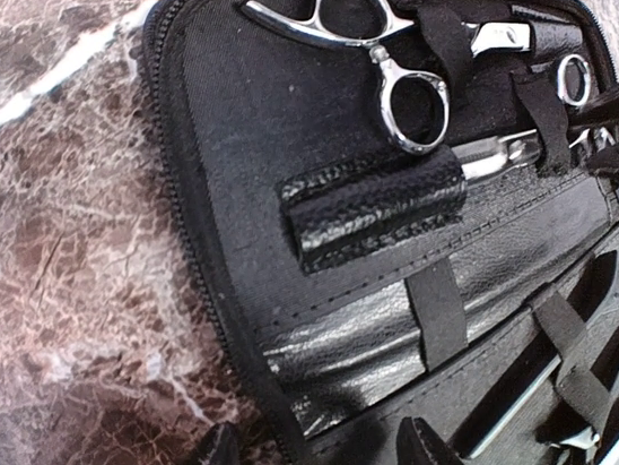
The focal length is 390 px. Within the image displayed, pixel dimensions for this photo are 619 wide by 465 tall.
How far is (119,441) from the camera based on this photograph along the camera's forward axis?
0.084 m

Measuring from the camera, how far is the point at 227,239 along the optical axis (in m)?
0.090

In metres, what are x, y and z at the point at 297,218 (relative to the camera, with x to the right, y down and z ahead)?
(-0.003, -0.003, 0.092)

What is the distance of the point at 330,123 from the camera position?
0.099 meters

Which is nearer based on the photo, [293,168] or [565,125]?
[293,168]

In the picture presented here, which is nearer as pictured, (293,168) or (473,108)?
(293,168)

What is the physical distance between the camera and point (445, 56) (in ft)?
0.339

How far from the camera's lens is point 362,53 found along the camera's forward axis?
0.101 metres

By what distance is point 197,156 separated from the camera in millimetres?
81

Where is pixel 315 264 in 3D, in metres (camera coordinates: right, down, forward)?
(0.002, 0.008, 0.096)

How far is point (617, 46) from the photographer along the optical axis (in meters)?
0.192

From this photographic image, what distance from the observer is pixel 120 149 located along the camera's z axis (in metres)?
0.085

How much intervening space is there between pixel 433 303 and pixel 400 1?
9.4cm

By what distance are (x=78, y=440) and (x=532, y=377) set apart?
5.57 inches

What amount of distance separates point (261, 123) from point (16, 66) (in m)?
0.068

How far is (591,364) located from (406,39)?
151mm

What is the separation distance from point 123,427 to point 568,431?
0.488 feet

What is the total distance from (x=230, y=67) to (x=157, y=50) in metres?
0.020

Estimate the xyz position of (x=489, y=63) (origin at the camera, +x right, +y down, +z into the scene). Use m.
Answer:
(0.067, -0.062, 0.124)

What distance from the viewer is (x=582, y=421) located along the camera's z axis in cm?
11.0
